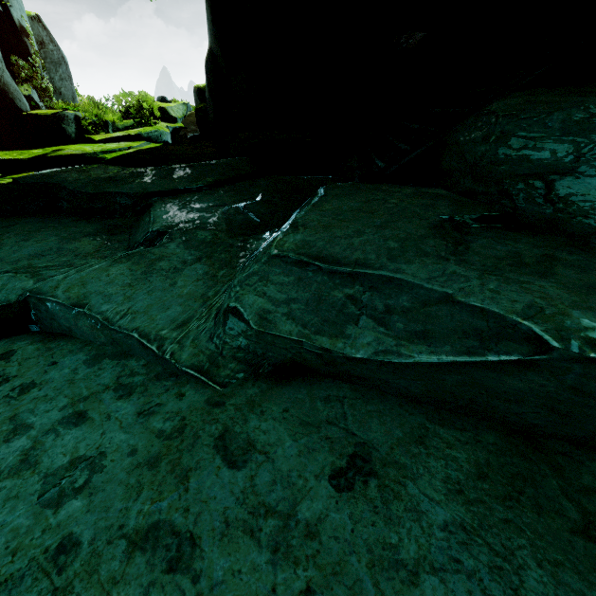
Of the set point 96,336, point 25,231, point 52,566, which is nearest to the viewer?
point 52,566

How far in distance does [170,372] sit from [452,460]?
162cm

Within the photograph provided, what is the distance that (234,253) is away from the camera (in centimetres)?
299

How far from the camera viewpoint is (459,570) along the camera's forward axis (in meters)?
1.02

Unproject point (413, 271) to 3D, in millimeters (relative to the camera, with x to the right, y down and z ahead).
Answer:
(699, -160, 1834)

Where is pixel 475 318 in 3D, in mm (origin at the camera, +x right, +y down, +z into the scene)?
(840, 99, 1436)

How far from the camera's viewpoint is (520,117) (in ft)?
7.36

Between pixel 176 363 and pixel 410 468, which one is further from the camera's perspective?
pixel 176 363

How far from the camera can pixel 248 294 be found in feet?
6.83

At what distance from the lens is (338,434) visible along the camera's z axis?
58.2 inches

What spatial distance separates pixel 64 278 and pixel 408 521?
10.5ft

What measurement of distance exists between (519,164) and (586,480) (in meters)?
2.12

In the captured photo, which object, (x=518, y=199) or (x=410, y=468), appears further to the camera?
(x=518, y=199)

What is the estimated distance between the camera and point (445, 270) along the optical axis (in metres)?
1.78

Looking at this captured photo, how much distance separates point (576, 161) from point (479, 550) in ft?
7.76

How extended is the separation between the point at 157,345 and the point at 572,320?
7.33ft

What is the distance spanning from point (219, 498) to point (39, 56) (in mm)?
13371

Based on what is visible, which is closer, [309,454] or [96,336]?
[309,454]

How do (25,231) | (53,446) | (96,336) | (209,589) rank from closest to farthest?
(209,589)
(53,446)
(96,336)
(25,231)

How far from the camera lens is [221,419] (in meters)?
1.59

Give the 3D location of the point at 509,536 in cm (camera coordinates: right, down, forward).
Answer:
(77, 87, 110)

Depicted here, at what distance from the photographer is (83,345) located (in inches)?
91.6

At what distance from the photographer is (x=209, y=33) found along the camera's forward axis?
1000 centimetres
